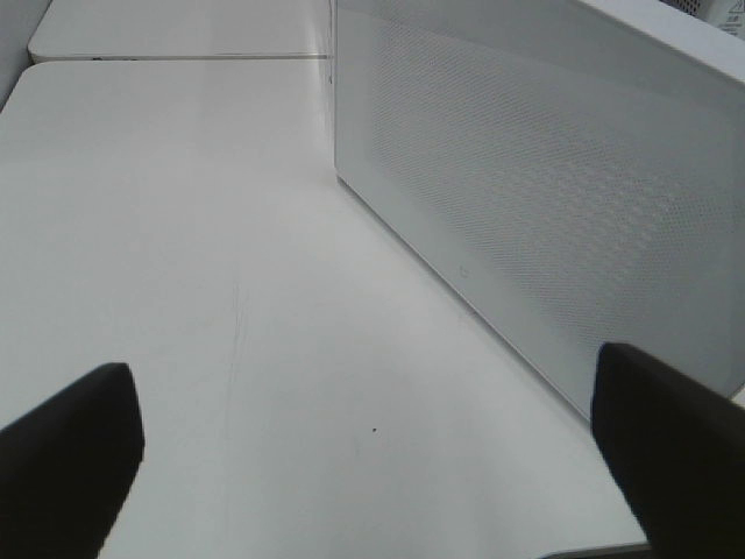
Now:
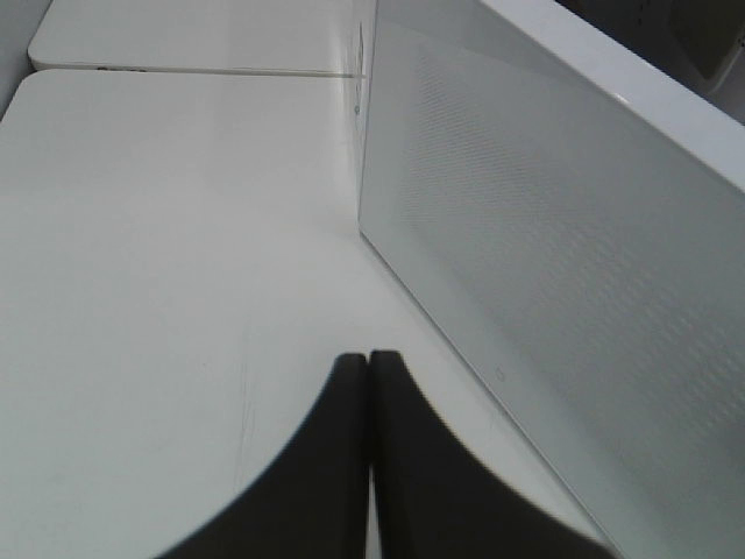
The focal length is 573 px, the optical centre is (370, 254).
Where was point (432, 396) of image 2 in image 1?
[406, 304]
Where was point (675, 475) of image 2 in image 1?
[606, 308]
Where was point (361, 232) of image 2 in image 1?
[338, 177]
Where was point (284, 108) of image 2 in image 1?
[265, 85]
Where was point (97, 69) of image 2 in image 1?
[92, 59]
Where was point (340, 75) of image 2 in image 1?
[316, 56]
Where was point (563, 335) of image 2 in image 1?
[508, 210]
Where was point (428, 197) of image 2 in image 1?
[391, 118]
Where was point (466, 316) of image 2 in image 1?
[431, 226]
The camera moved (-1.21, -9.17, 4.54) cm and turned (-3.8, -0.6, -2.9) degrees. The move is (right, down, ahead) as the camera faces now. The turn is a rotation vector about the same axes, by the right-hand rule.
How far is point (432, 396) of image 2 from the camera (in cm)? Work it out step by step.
Same point in image 1: (406, 304)
Lens distortion: small
Corrected for the turn = (406, 304) rotated by (3.8, 0.6, 2.9) degrees = (410, 268)
Parallax in y = 268 - 396 = -128 px
Pixels from centre = 268 - 254 = 14 px
Depth = (focal length · move down - pixels from centre · move ahead) / parallax = (573 · (-9.17) - 14 · 4.54) / (-128) = (-5254.41 - 63.56) / (-128) = -5317.97 / (-128) = 41.5 cm
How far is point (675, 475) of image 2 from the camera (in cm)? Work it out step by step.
Same point in image 1: (606, 308)
Lens distortion: small
Corrected for the turn = (606, 308) rotated by (3.8, 0.6, 2.9) degrees = (610, 282)
Parallax in y = 282 - 475 = -193 px
Pixels from centre = 282 - 254 = 28 px
Depth = (focal length · move down - pixels from centre · move ahead) / parallax = (573 · (-9.17) - 28 · 4.54) / (-193) = (-5254.41 - 127.12) / (-193) = -5381.53 / (-193) = 27.9 cm
